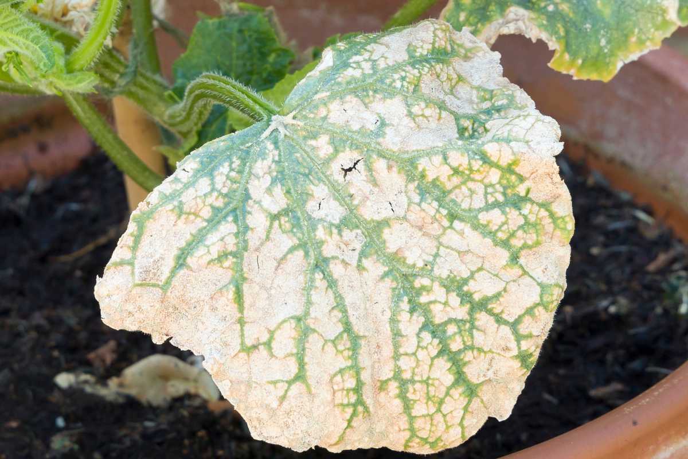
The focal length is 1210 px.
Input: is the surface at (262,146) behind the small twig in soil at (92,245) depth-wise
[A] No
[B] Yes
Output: [A]
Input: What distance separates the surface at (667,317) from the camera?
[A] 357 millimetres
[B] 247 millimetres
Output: [A]
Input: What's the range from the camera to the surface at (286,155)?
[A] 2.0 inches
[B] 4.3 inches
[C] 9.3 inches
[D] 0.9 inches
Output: [C]
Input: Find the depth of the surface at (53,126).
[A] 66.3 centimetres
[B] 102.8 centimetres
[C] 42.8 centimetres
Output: [C]
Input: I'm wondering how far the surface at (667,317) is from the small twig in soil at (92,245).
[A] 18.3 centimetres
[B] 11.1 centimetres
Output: [A]
